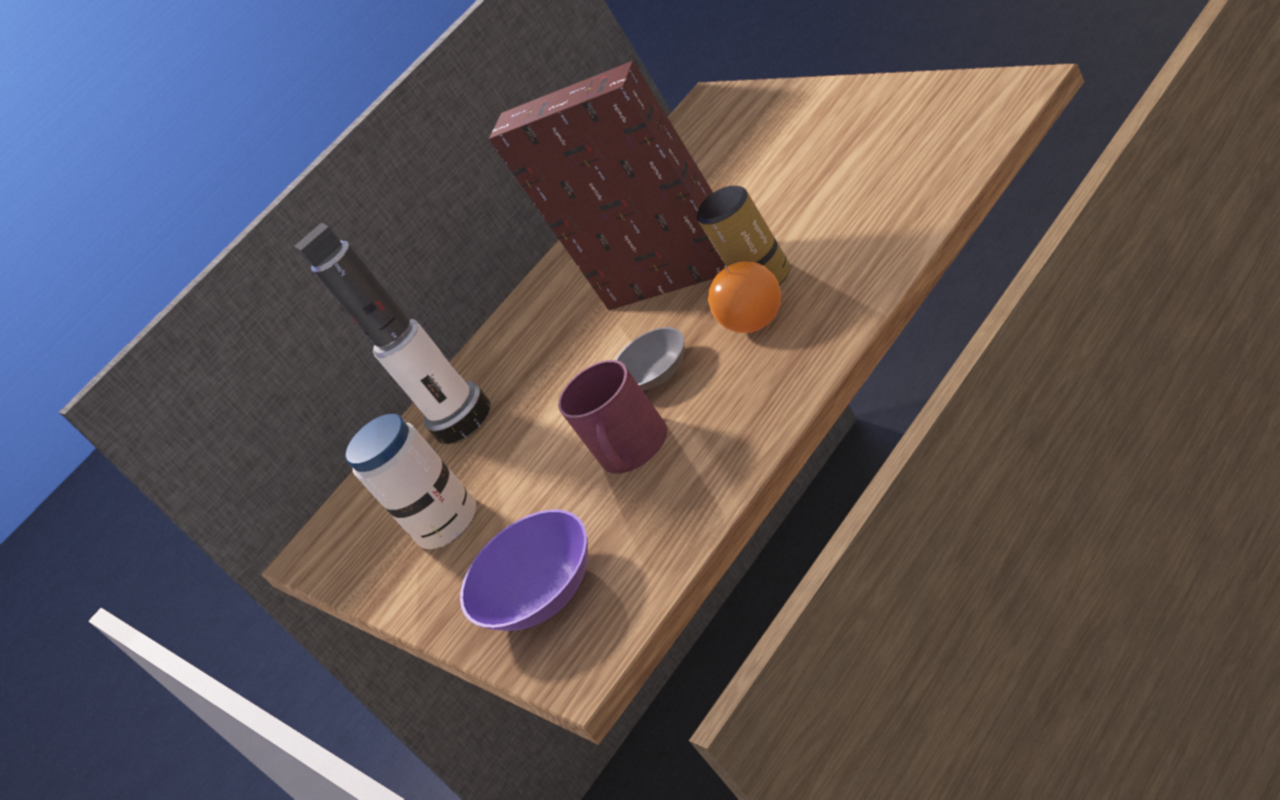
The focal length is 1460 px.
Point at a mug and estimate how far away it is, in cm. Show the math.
Location: (617, 422)
Edges: (580, 372), (647, 461)
Apparent span = √((647 − 580)² + (461 − 372)²) = 111 px
Real span ≈ 12.8 cm
Depth = focal length × real span / apparent span = 1460 × 12.8 / 111 = 168.4 cm
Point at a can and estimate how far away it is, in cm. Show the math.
Location: (363, 296)
Edges: (329, 256), (399, 339)
Apparent span = √((399 − 329)² + (339 − 256)²) = 109 px
Real span ≈ 13.3 cm
Depth = focal length × real span / apparent span = 1460 × 13.3 / 109 = 178.1 cm
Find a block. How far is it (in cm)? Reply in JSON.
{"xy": [318, 245], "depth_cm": 169.4}
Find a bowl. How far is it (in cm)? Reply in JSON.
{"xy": [654, 356], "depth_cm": 174.0}
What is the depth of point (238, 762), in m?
2.979
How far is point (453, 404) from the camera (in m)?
1.813
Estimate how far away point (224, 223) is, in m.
4.675
